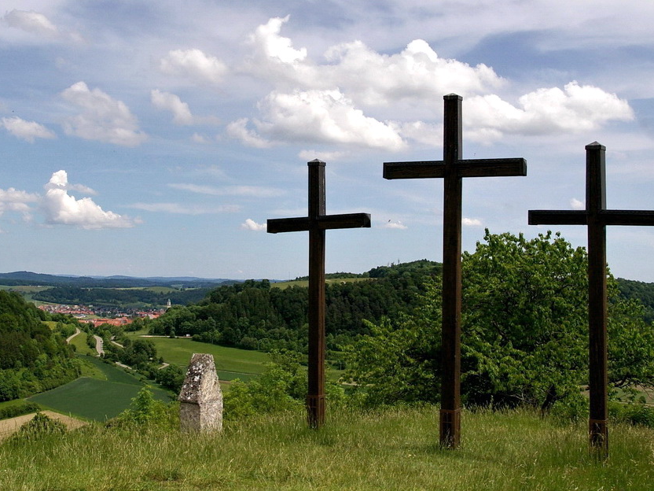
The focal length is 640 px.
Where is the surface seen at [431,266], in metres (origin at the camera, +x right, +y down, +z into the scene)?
(10.63, 2.13, 65.15)

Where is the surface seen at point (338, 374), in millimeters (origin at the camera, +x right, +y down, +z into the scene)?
(1184, 13436, 66198)

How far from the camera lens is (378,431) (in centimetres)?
1026

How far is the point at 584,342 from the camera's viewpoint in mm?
19015

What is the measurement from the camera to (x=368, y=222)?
32.9 ft

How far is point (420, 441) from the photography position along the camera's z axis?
9.71 meters

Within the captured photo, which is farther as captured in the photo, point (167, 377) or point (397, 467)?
point (167, 377)

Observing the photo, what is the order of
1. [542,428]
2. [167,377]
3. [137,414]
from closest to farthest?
[542,428], [137,414], [167,377]

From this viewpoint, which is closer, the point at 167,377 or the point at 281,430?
the point at 281,430

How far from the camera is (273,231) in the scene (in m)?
11.3

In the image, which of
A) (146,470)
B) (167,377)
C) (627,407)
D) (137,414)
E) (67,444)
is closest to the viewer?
(146,470)

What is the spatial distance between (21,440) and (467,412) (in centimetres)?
852

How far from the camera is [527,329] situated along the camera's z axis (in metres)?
19.9

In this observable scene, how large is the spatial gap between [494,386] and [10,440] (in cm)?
1518

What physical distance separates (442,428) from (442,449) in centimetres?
38

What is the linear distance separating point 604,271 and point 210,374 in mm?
6500

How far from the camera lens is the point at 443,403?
376 inches

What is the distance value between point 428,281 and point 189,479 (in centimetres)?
1974

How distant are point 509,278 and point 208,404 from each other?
1234 cm

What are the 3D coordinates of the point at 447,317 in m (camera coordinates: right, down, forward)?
(1.81, 1.08, 9.56)

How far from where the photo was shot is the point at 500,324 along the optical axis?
20295 millimetres

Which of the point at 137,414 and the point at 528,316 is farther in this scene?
the point at 137,414

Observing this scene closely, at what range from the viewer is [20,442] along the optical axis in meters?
8.38
